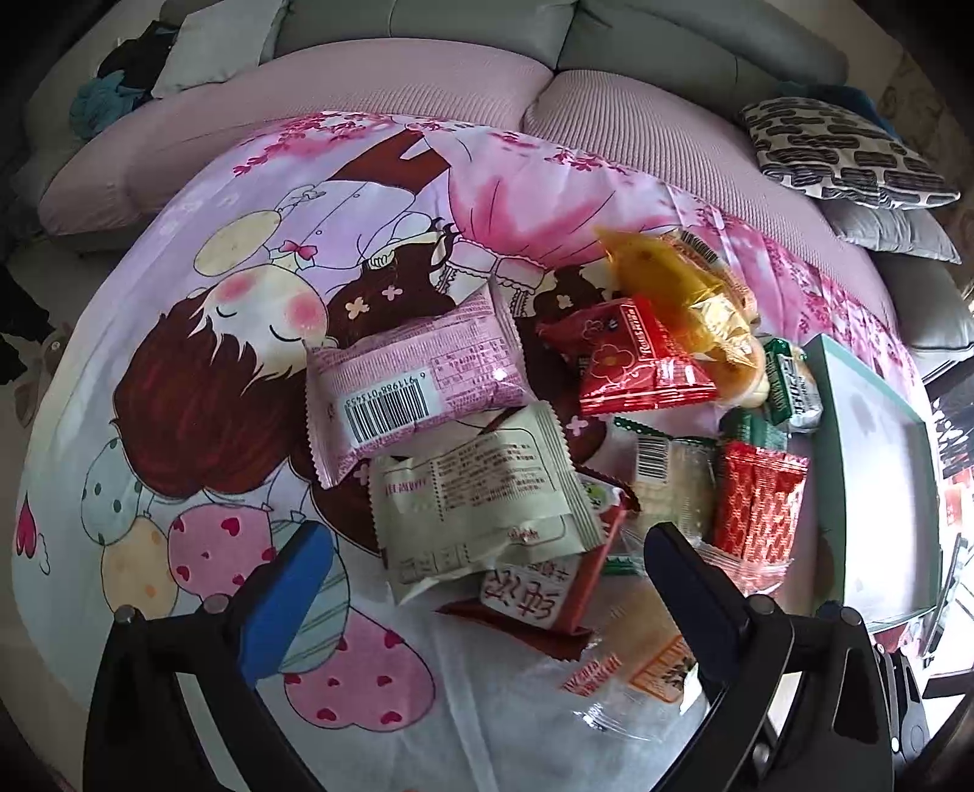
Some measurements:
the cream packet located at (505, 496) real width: 5 centimeters.
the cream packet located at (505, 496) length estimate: 9 centimeters.
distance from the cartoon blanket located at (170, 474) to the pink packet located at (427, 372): 15 centimeters.
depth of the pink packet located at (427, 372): 15 centimeters.
